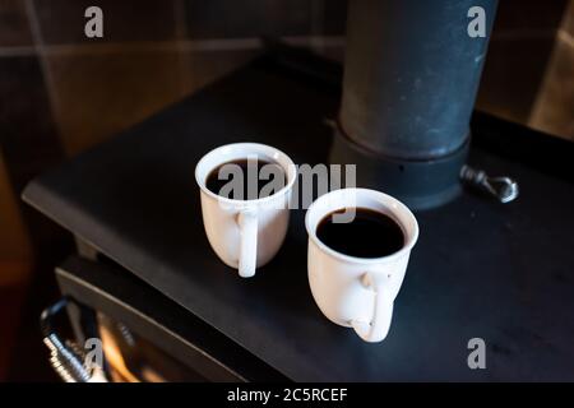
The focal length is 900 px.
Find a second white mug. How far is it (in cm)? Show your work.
Location: (353, 274)
Edges: (357, 189), (364, 339)
Apparent span = sqrt((364 - 357)^2 + (339 - 189)^2) = 150 px
Actual span ≈ 12.2 cm
Depth = focal length * actual span / apparent span = 900 * 12.2 / 150 = 73.2 cm
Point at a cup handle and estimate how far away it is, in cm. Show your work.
Location: (248, 242)
Edges: (248, 209), (248, 277)
Apparent span = 277 - 209 = 68 px
Actual span ≈ 5.7 cm
Depth = focal length * actual span / apparent span = 900 * 5.7 / 68 = 75.4 cm
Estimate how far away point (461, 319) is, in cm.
77.5
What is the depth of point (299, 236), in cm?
85.7
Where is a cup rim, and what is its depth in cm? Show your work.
Location: (357, 258)
Edges: (305, 222), (417, 231)
Apparent span = sqrt((417 - 305)^2 + (231 - 222)^2) = 112 px
Actual span ≈ 9.3 cm
Depth = focal length * actual span / apparent span = 900 * 9.3 / 112 = 74.7 cm
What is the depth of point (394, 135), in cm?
84.2
